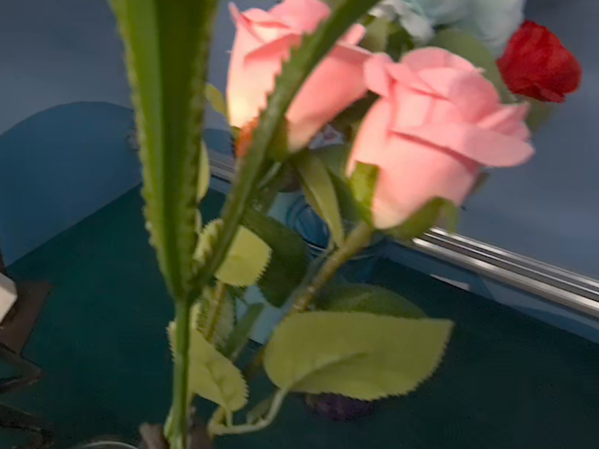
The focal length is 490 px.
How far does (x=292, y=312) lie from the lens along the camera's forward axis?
0.214 metres

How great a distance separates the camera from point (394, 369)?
0.202 meters

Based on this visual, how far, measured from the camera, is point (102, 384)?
593 mm

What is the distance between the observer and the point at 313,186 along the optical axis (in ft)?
0.753

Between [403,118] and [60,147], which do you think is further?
[60,147]

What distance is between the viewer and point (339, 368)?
0.206 m

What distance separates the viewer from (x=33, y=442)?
37.6 centimetres

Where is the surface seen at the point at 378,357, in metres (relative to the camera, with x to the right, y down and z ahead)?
(0.026, 0.046, 0.201)

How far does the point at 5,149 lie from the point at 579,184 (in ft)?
2.649

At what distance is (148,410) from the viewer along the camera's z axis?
22.62 inches

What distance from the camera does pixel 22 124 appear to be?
2.529 ft

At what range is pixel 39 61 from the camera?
76.9 cm

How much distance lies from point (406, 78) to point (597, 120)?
472mm

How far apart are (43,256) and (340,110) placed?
0.755 metres

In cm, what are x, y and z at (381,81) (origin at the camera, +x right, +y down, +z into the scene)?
(2.7, -4.9, 19.0)

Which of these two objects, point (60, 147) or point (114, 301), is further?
point (60, 147)

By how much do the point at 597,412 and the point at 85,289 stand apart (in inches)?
25.58

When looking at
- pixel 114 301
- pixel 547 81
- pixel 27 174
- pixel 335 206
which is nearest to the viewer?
pixel 335 206

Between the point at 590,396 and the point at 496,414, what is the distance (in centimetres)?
10.7

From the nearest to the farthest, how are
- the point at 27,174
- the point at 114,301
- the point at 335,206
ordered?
the point at 335,206, the point at 114,301, the point at 27,174

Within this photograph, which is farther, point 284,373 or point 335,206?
point 335,206

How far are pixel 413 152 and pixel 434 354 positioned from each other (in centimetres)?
6.8

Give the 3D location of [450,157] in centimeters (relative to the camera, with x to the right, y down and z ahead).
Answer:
(4.7, -2.2, 18.3)
